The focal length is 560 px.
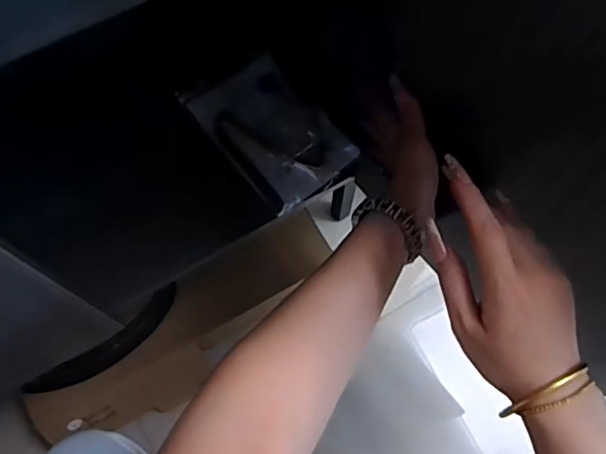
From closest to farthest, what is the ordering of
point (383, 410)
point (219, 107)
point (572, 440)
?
1. point (572, 440)
2. point (219, 107)
3. point (383, 410)

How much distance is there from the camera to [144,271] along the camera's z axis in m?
0.778

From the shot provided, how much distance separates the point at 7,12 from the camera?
772 mm

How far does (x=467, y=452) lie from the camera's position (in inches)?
30.49

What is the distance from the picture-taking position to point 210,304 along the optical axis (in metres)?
0.824

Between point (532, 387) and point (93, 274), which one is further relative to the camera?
point (93, 274)

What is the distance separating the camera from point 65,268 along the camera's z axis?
0.752m

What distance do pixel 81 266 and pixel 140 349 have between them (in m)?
0.143

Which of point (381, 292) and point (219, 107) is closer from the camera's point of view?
point (381, 292)

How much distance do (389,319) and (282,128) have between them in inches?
13.35

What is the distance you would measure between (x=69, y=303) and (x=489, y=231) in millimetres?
425

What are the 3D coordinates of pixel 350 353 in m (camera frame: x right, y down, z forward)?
(0.033, 0.088, 0.391)

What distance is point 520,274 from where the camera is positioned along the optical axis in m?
0.328

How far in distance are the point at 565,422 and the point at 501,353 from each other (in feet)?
0.172

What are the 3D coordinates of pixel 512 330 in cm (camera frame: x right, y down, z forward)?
(12.4, 6.1, 32.8)

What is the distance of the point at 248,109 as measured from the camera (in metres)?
0.743

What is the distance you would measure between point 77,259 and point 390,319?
0.461 m

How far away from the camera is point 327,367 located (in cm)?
37.0

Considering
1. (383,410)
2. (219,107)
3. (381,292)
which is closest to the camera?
(381,292)

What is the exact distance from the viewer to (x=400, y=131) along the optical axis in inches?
19.06

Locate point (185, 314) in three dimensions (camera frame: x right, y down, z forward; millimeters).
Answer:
(-170, 127, 813)

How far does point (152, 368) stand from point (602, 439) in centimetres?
61.7
